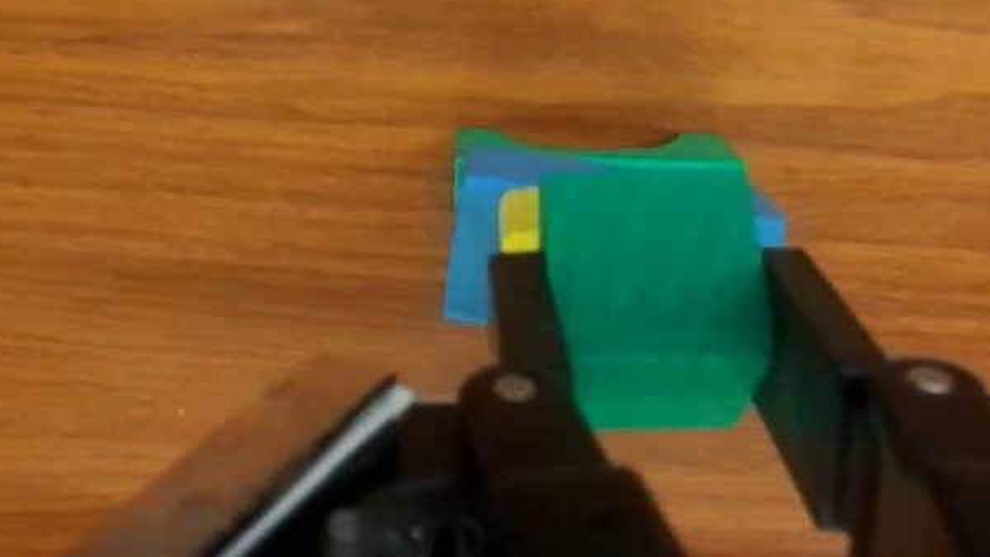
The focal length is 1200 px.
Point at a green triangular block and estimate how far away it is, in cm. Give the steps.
Location: (655, 290)
Edge pixels: (634, 158), (687, 431)
Span in the image = √((687 - 634)² + (431 - 158)²) = 278 px
Actual span ≈ 3.8 cm
Depth = focal length · actual span / span in the image = 1200 · 3.8 / 278 = 16.4 cm
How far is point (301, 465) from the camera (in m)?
0.111
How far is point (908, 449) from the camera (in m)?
0.113
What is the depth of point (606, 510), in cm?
9.8
